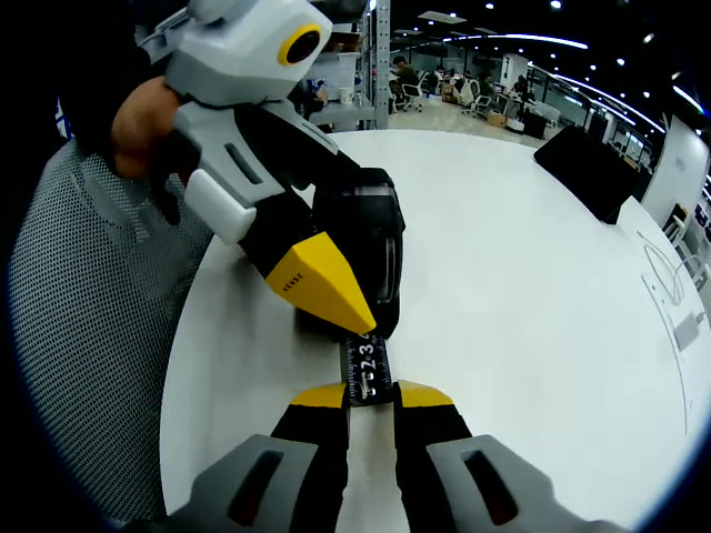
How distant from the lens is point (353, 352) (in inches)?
4.94

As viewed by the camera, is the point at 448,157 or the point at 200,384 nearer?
the point at 200,384

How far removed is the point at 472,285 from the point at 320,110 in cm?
96.5

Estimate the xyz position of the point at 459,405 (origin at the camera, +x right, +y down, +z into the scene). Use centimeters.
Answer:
(5.4, 7.7, 11.3)

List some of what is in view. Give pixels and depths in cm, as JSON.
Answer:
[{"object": "blade", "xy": [366, 364], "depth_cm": 11.9}]

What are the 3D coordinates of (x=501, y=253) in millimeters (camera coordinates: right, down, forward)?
(124, -17, 189)

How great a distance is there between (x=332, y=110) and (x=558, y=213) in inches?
34.97

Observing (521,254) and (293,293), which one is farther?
(521,254)

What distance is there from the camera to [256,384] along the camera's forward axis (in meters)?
0.122

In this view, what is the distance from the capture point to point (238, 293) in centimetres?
16.7

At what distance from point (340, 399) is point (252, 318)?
3.92 inches

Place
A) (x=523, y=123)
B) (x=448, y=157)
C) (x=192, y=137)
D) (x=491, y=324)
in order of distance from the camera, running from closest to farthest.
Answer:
(x=192, y=137)
(x=491, y=324)
(x=448, y=157)
(x=523, y=123)

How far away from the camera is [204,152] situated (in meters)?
0.073

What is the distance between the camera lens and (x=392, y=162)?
0.307 m

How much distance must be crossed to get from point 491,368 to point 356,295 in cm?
10.2

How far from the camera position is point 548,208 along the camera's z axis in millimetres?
245

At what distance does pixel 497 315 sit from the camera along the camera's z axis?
14.9cm

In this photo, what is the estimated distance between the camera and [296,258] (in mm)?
88
